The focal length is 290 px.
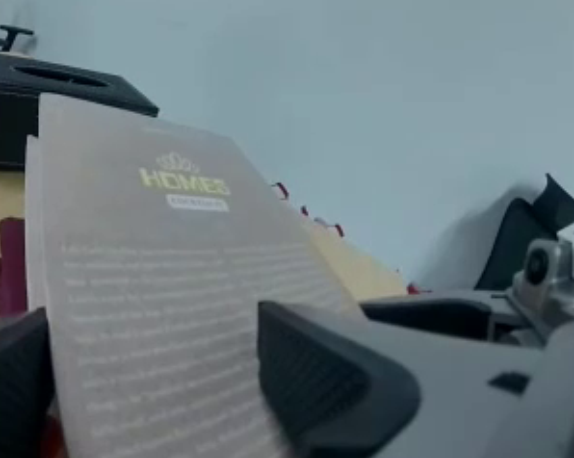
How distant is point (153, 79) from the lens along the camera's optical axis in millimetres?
1201

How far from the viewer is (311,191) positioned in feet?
4.502

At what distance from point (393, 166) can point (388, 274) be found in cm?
87.0

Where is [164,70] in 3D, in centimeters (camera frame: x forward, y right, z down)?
(117.6, -54.3, -77.0)

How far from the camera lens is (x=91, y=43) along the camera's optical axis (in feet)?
3.645

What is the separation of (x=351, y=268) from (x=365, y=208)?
95.5 cm

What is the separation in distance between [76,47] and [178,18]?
0.700 meters

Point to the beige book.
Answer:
(166, 268)

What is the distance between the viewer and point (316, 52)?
3.667ft

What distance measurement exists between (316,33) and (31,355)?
1.332 m

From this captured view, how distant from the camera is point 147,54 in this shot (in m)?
1.143

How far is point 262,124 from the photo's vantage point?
1264 mm

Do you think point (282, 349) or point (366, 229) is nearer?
point (282, 349)

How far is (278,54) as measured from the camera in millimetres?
1128

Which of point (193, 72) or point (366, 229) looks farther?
point (366, 229)

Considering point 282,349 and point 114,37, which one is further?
point 114,37

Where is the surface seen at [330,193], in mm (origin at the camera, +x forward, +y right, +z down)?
(1364, 194, -154)

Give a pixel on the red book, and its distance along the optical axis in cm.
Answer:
(10, 264), 10.7 cm

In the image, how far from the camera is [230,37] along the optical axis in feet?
3.611
